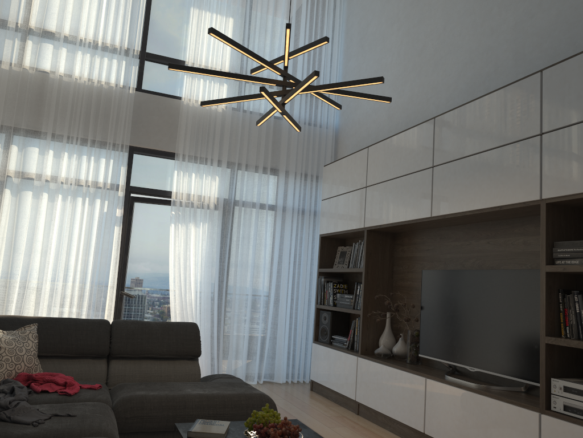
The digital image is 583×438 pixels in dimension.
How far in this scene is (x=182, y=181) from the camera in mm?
5510

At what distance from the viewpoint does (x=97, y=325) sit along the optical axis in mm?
3602

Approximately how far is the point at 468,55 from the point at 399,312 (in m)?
2.31

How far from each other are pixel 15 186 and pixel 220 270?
219 centimetres

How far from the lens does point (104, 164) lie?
531 cm

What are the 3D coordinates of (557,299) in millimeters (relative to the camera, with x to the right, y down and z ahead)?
(1506, 457, 2862)

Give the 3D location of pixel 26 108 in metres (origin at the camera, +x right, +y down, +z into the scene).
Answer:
(-2.61, -1.09, 4.97)

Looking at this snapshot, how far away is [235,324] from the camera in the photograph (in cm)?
563

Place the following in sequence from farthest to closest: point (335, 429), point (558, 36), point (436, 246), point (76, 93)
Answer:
point (76, 93) > point (436, 246) > point (335, 429) > point (558, 36)

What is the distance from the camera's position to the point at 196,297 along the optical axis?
5336 mm

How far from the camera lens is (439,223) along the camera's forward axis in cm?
399

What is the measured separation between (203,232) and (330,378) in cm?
201

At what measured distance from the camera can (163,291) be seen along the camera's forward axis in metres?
5.70

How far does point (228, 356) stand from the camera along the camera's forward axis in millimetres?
5518

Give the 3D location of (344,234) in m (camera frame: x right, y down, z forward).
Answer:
(0.55, 0.16, 5.28)

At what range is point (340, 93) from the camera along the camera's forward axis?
272 cm

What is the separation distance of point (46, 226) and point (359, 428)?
345 centimetres

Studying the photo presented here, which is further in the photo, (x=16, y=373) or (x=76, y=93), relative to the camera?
(x=76, y=93)

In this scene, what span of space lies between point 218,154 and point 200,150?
229 mm

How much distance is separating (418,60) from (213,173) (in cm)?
244

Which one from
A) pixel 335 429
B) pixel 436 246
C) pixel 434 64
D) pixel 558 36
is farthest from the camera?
pixel 434 64

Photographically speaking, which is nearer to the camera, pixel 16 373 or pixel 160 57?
pixel 16 373

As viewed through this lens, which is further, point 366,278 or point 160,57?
point 160,57
